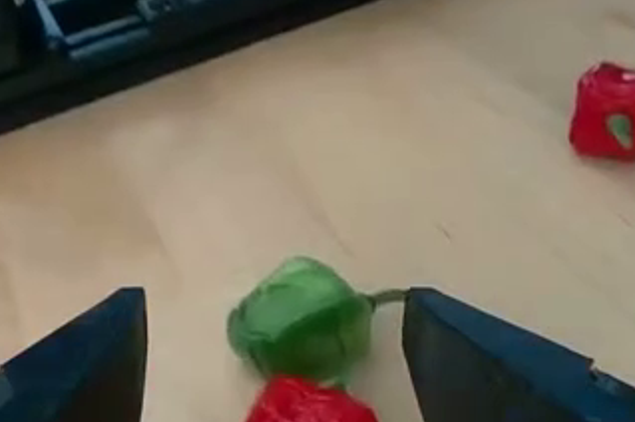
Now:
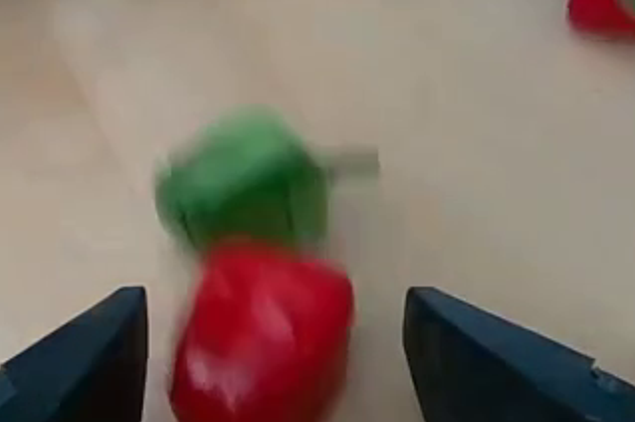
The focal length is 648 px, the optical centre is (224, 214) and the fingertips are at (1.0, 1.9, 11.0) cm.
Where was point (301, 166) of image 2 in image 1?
[349, 301]
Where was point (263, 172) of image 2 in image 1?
[317, 308]
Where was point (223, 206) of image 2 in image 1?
[283, 337]
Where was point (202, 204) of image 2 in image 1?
[265, 336]
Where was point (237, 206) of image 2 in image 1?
[295, 337]
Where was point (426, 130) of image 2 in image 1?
[454, 260]
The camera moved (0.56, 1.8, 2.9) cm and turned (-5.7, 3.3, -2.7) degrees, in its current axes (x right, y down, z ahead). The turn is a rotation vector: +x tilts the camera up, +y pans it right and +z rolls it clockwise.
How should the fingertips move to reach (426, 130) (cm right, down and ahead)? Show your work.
Match in image 1: (454, 260)
Lens distortion: small
Without the rotation = (454, 260) rotated by (5.7, -3.3, 2.7) degrees = (411, 205)
Parallax in y = 205 − 130 = 75 px
Pixels from centre = 205 − 214 = -9 px
Depth = (focal length × move down − pixels from centre × move ahead) ÷ parallax = (648 × 1.8 − (-9) × 2.9) ÷ 75 = (1166.4 − (-26.1)) ÷ 75 = 1192.5 ÷ 75 = 15.9 cm
Right of the camera = (x − centre x) × depth ÷ focal length = (426 − 224) × 15.9 ÷ 648 = 5.0 cm
Down from the camera = (y − centre y) × depth ÷ focal length = (130 − 214) × 15.9 ÷ 648 = -2.1 cm
From the fingertips = (right, down, depth) − fingertips = (5.0, -2.1, 15.9) − (1.0, 1.9, 11.0) = (4.0, -4.0, 4.9) cm
Would the fingertips close on that exact spot? no
